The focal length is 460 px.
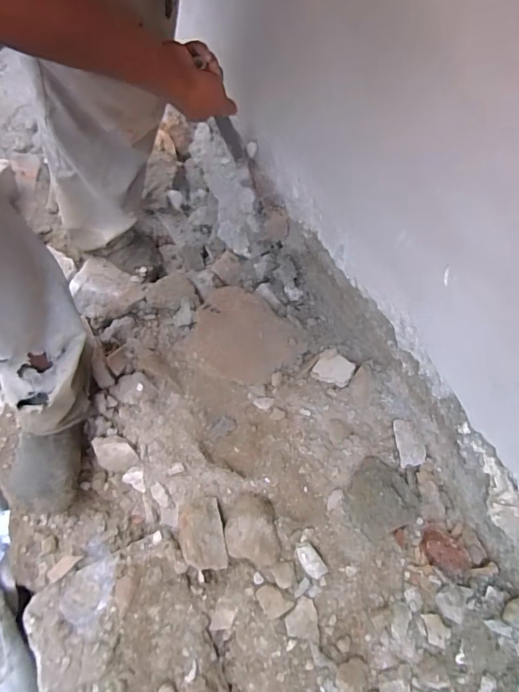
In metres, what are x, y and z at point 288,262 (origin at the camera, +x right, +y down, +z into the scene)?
(0.051, -0.149, 0.819)

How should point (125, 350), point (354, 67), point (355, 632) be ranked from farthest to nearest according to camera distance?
point (125, 350)
point (355, 632)
point (354, 67)

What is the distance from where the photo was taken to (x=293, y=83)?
24.43 inches

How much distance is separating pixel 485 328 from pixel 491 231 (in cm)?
9.8

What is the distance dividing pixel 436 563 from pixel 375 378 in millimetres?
262

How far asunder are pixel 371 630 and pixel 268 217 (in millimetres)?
651

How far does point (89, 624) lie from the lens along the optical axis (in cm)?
56.6

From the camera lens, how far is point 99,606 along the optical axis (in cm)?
57.3

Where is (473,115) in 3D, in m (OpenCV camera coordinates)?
(0.179, -0.193, 0.385)

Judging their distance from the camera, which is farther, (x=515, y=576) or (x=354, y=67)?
(x=515, y=576)

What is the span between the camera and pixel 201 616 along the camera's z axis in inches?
22.53

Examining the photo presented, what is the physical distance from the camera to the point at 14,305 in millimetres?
507

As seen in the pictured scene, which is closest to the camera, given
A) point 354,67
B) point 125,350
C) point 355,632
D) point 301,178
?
point 354,67

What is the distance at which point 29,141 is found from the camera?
123.4 centimetres

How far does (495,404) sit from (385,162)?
288 mm

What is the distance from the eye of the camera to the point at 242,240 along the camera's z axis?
84.5 cm

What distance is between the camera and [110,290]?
88.9 cm

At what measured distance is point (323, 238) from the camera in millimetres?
709

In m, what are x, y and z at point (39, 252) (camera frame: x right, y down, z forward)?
(-0.260, -0.110, 0.544)

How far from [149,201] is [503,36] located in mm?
781

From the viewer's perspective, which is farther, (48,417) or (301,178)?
(301,178)

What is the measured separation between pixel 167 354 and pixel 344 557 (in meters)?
0.414

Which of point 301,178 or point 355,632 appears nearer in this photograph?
point 355,632
